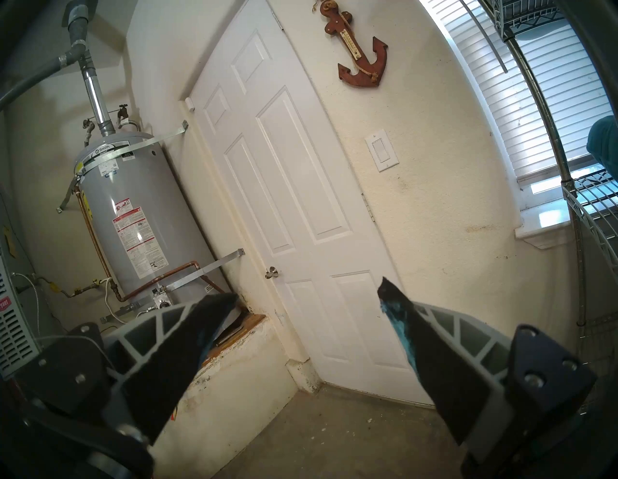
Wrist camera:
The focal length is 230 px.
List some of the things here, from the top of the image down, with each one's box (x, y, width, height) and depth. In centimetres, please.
- white panel door: [191, 0, 240, 403], 103.1 cm
- brown wooden anchor: [320, 0, 68, 87], 60.6 cm
- white light switch: [365, 129, 34, 42], 68.9 cm
- gray water heater: [75, 132, 139, 171], 129.2 cm

